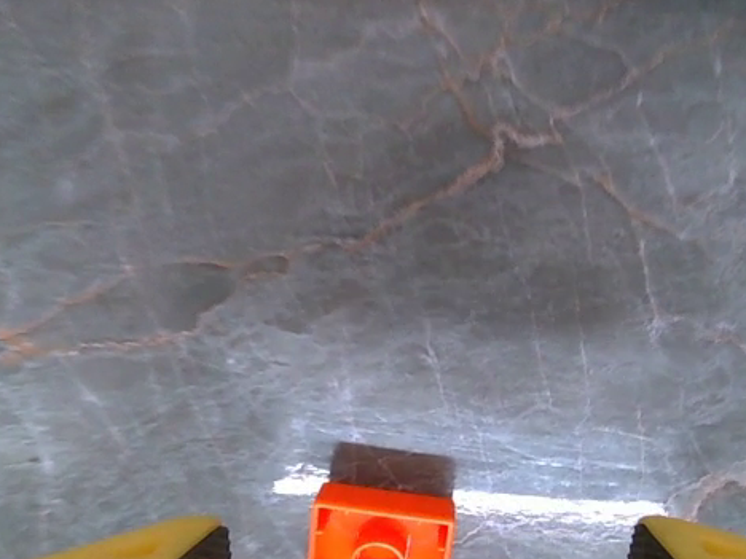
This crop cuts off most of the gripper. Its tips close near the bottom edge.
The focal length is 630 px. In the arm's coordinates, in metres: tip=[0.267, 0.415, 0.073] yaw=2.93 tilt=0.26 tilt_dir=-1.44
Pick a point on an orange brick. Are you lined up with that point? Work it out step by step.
Orange brick: at (378, 542)
Going straight down, the gripper lands at: (448, 414)
Offset right in the image ≈ -0.015 m
Offset up in the image ≈ -0.026 m
Image right, in the arm's axes = (cos(yaw), sin(yaw)) = (cos(2.93), sin(2.93)) = (-0.978, 0.210)
Image up, in the arm's axes = (-sin(yaw), cos(yaw)) = (-0.210, -0.978)
Move = offset right × image right + offset up × image up = -0.015 × (-0.978, 0.210) + (-0.026) × (-0.210, -0.978) = (0.020, 0.022) m
Goal = tip + move = (0.267, 0.415) + (0.020, 0.022) = (0.287, 0.437) m
Distance to move = √(0.020² + 0.022²) = 0.030 m
Lined up (within 0.02 m)? 0.030 ≥ 0.02, so no
